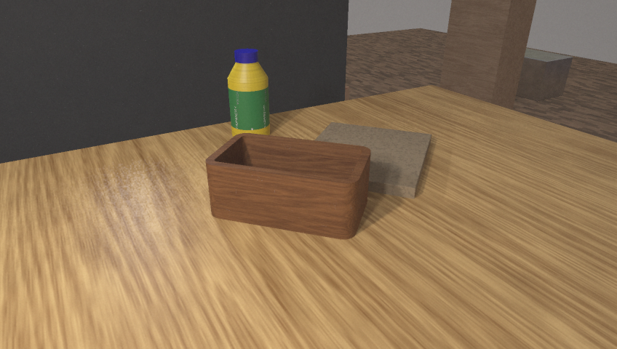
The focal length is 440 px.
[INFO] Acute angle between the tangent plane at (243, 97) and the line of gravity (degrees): 0
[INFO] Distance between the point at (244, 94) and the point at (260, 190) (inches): 8.3
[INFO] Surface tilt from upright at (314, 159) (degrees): 0
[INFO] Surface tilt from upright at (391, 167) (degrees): 90
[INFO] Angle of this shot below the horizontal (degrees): 27
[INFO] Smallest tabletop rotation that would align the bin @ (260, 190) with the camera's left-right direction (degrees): 17
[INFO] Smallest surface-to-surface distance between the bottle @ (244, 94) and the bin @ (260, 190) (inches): 4.5
